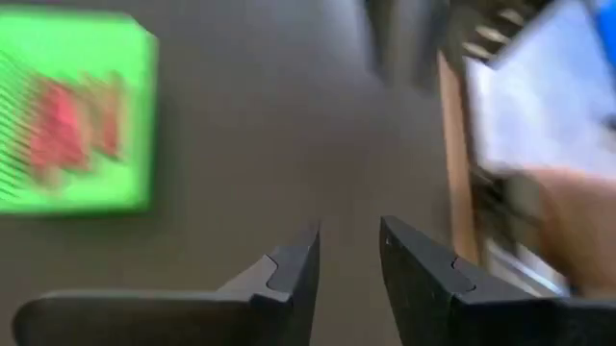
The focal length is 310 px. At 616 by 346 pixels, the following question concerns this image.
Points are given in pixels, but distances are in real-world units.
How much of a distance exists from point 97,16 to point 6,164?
0.186 metres

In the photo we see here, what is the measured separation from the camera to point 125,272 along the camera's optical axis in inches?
9.48

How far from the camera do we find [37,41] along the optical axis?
0.245m

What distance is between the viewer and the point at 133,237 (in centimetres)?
25.1

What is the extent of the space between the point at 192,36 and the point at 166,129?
0.117 meters

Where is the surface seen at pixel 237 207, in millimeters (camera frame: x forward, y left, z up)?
(277, 65, -27)

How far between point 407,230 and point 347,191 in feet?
0.701

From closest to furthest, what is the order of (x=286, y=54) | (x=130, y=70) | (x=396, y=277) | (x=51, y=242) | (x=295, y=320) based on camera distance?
(x=295, y=320) → (x=396, y=277) → (x=51, y=242) → (x=130, y=70) → (x=286, y=54)

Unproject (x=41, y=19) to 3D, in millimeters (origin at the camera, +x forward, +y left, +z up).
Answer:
(239, 209, 121)

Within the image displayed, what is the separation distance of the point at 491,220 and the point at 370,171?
0.134 meters

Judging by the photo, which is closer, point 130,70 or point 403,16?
point 130,70

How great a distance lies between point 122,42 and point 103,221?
148 millimetres

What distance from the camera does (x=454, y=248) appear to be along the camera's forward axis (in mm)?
302

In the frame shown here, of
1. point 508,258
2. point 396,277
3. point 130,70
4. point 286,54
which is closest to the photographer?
point 396,277

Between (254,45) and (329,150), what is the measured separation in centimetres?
14.8

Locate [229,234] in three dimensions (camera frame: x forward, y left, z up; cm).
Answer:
(26.7, 7.0, -5.0)

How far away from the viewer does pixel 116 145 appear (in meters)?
0.269

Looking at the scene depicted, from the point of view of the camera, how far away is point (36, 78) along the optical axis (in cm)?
25.5

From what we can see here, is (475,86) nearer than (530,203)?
No

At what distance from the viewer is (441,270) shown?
6.5 cm

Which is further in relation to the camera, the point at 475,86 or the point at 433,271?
the point at 475,86

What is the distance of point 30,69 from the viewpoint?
0.250 meters

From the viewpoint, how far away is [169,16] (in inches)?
13.34
